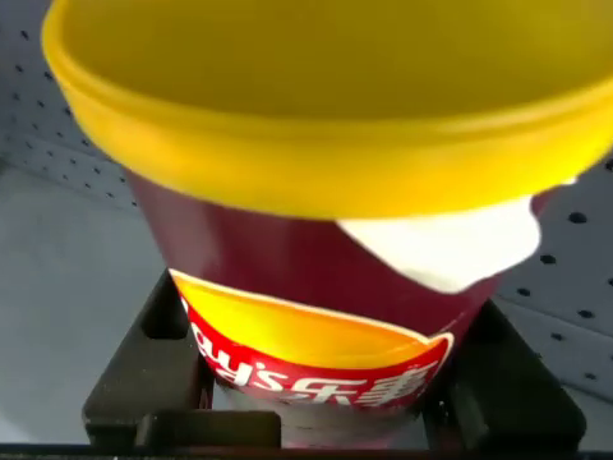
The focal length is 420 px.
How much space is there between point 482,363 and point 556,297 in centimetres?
13.3

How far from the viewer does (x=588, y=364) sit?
0.699 ft

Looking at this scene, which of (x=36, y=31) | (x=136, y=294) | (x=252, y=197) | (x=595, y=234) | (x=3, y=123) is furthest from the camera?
(x=3, y=123)

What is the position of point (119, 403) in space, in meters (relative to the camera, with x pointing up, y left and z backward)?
(-0.030, 0.032, -0.070)

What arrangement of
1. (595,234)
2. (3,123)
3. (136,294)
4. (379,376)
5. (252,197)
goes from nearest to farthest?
(252,197), (379,376), (595,234), (136,294), (3,123)

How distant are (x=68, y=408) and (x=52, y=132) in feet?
0.601

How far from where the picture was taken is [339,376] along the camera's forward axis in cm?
6.8

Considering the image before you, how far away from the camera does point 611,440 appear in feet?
0.712

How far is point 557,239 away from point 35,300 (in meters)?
0.291

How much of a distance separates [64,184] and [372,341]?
336mm

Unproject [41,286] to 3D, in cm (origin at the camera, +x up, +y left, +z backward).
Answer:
(-3.8, 17.7, -27.0)

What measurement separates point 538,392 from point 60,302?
0.273 m

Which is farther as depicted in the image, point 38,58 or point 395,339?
point 38,58

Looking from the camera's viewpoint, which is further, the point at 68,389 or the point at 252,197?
the point at 68,389

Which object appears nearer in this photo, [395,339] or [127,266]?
[395,339]

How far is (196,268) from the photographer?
2.20 inches

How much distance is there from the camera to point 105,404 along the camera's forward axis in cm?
7.0

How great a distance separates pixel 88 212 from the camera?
31.2cm

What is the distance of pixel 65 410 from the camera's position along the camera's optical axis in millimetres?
219

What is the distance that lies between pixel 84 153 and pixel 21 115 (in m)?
0.058

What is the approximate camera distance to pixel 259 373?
0.232ft

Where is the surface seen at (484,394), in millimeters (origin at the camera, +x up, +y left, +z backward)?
(-29, -31, -76)

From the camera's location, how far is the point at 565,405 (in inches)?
2.93
